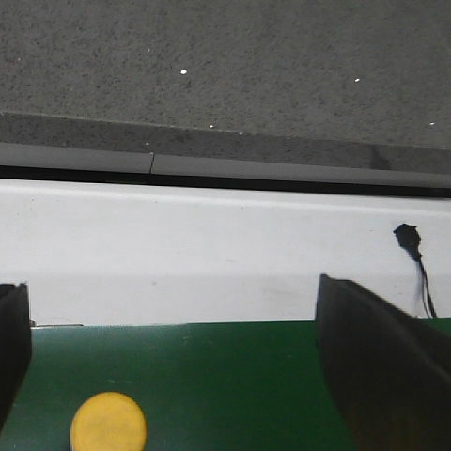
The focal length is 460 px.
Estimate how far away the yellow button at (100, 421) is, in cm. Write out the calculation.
Physical span ≈ 3.7 cm
Endpoints: (72, 421), (145, 421)
Apparent span = 145 - 72 = 73 px
Depth = focal length · physical span / apparent span = 460 · 3.7 / 73 = 23.3 cm
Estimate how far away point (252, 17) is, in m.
0.559
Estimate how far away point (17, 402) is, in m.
0.299
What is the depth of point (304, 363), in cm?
34.8
